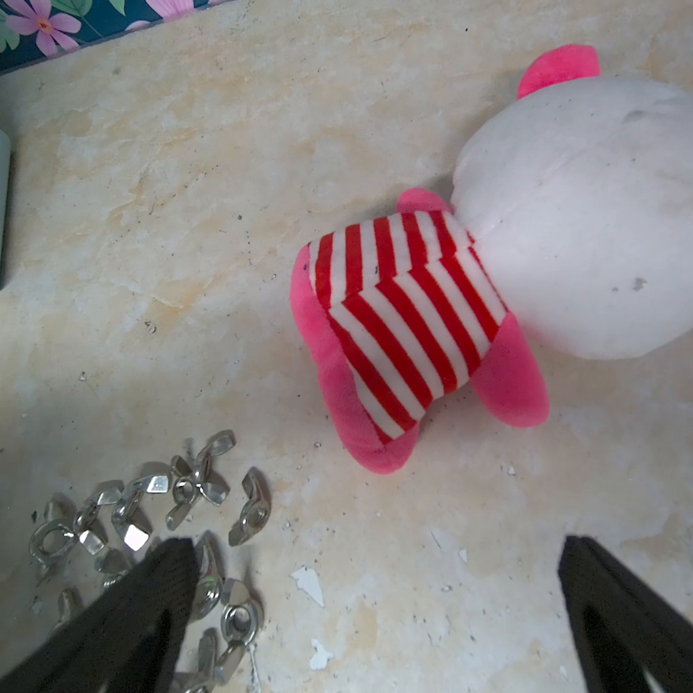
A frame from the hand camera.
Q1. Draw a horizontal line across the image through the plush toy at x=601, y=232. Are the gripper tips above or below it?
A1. below

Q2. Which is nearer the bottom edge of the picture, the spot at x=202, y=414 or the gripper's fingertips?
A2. the gripper's fingertips

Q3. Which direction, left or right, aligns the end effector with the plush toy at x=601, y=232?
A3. right

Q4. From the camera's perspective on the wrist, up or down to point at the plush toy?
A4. up

